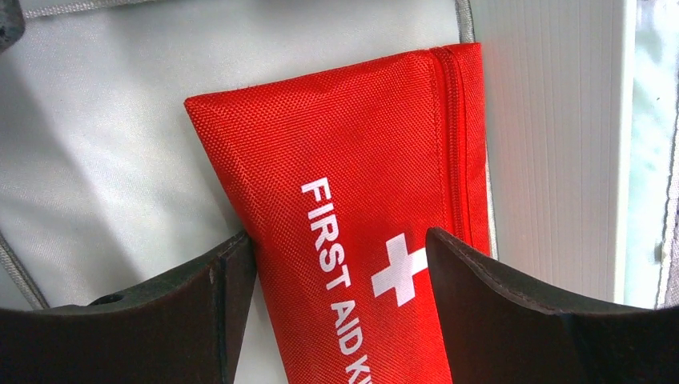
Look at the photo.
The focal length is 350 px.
Okay, the spot at pixel <546, 214> versus the spot at pixel <369, 110>: which one's closer to the camera?
the spot at pixel <369, 110>
Report the depth value at the spot at pixel <594, 234>. No need to be exact.
15 centimetres
Would you say the spot at pixel <500, 266> or the spot at pixel <136, 261> is farther from the camera?
the spot at pixel <136, 261>
How far back from the lens is the spot at pixel <453, 330>? No need to be exact.
11 centimetres
